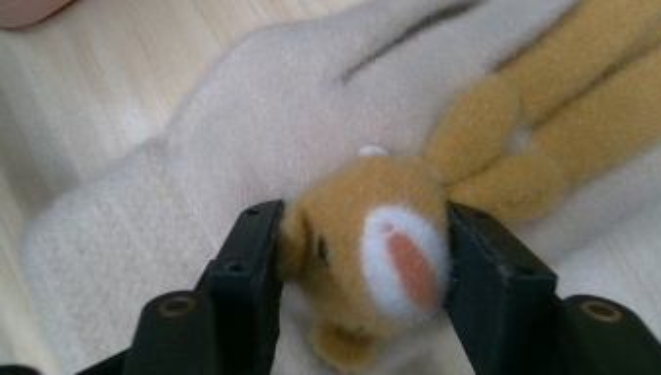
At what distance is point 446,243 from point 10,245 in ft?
0.515

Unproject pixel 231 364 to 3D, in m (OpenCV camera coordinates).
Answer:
(-0.017, 0.031, 0.073)

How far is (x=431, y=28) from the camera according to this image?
4.58 inches

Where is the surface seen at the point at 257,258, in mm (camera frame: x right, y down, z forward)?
(-13, 13, 75)

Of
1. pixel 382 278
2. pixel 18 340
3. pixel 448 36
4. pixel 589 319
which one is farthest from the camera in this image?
pixel 18 340

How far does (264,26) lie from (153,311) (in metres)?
0.121

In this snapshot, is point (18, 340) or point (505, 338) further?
point (18, 340)

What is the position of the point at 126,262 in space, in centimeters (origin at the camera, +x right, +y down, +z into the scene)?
(-6.4, 2.4, 13.0)

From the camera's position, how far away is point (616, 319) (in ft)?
0.209

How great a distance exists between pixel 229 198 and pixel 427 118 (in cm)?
5.7

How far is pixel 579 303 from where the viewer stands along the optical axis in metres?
0.067

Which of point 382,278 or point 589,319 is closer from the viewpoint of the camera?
point 589,319

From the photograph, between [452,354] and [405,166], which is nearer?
[405,166]

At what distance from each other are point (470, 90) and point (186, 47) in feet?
0.352

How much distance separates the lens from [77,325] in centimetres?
12.7

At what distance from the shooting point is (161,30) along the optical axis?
0.529 feet

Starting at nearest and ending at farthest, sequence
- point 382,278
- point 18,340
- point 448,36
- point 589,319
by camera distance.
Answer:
1. point 589,319
2. point 382,278
3. point 448,36
4. point 18,340

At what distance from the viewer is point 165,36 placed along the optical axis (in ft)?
0.527

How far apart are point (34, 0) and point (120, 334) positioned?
12.4cm

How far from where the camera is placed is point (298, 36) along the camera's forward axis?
117 millimetres

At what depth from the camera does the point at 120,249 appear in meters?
0.131

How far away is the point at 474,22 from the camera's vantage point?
0.117 meters
